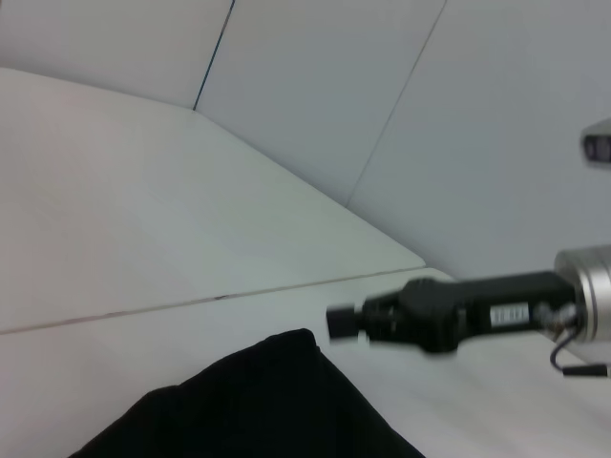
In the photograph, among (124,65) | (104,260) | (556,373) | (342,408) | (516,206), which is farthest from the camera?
(124,65)

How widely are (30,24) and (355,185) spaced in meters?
0.560

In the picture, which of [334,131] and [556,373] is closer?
[556,373]

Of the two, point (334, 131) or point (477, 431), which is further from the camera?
point (334, 131)

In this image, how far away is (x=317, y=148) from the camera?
1036 mm

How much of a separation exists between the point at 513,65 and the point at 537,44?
4.0 cm

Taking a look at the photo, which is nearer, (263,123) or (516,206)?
(516,206)

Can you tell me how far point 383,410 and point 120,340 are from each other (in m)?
0.208

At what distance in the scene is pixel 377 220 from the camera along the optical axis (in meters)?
0.979

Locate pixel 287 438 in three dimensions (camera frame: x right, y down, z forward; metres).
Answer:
(-0.007, 0.126, 0.358)

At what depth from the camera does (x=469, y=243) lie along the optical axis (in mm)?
894

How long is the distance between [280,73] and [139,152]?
1.257ft

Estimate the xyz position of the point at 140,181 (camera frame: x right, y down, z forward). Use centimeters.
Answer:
(-18.6, -6.0, 68.4)

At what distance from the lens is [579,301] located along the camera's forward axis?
14.62 inches

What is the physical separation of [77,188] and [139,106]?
1.478 ft

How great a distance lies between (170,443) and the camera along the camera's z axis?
1.049 feet

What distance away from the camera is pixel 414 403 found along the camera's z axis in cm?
49.1

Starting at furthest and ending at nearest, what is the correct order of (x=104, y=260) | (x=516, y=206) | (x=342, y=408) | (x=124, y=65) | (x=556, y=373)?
1. (x=124, y=65)
2. (x=516, y=206)
3. (x=556, y=373)
4. (x=104, y=260)
5. (x=342, y=408)

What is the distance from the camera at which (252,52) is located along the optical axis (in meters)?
1.095

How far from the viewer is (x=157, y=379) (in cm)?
37.5

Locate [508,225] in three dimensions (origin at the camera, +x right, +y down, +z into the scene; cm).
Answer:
(30.7, -1.1, 86.0)

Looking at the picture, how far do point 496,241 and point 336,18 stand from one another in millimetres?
463

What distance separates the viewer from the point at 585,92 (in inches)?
31.27
